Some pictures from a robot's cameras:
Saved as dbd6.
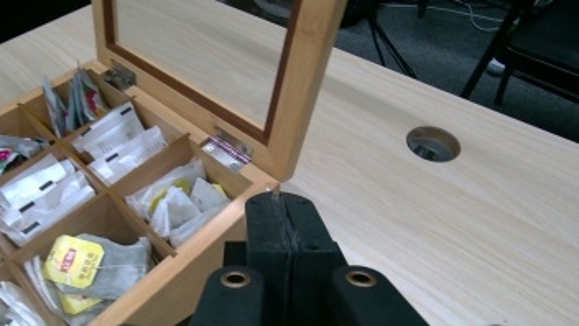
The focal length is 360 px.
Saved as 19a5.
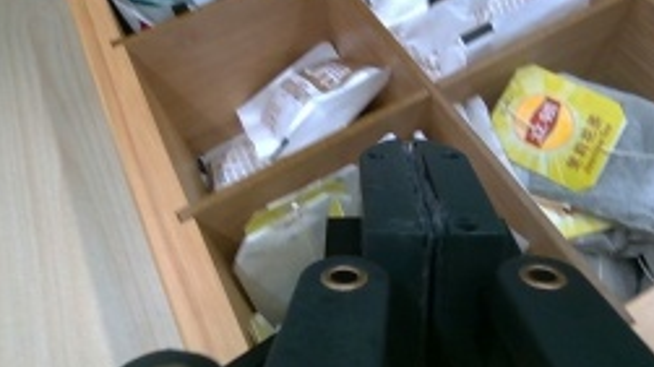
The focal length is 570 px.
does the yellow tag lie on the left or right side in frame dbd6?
left
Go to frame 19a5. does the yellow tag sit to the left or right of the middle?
right
